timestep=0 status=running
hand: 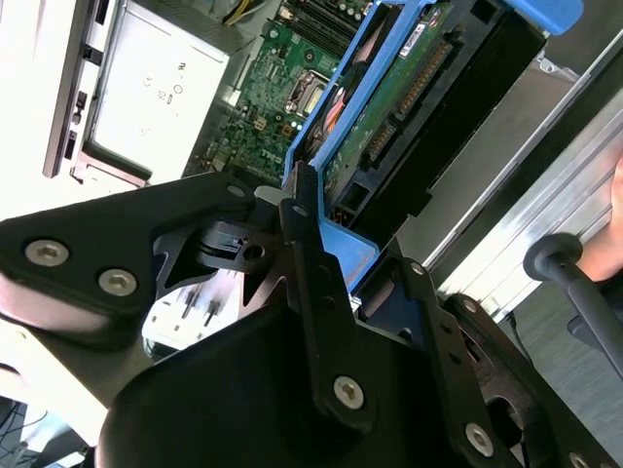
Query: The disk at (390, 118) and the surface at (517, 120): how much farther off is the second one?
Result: 227 millimeters
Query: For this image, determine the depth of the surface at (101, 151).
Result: 318 millimeters
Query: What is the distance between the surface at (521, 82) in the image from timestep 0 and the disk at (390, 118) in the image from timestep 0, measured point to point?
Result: 344 millimeters
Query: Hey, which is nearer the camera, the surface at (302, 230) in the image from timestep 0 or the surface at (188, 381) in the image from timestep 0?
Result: The surface at (188, 381) in the image from timestep 0
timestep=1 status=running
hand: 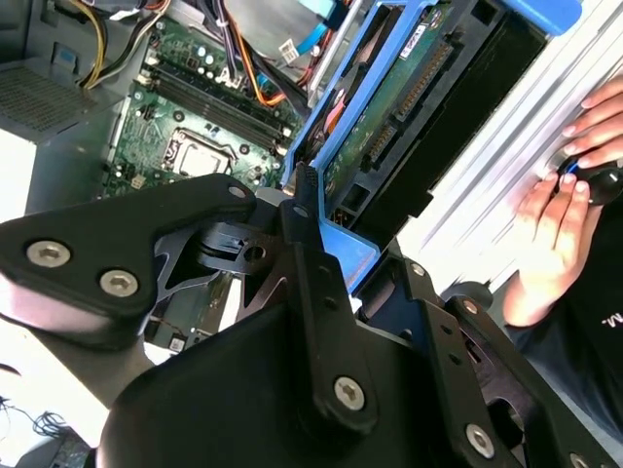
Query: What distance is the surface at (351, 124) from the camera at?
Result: 143 millimeters
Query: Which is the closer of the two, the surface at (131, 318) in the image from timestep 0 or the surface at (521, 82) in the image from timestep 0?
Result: The surface at (131, 318) in the image from timestep 0
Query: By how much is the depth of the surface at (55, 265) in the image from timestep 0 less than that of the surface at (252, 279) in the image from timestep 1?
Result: 48 millimeters
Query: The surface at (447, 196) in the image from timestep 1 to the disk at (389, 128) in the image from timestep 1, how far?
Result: 373 millimeters
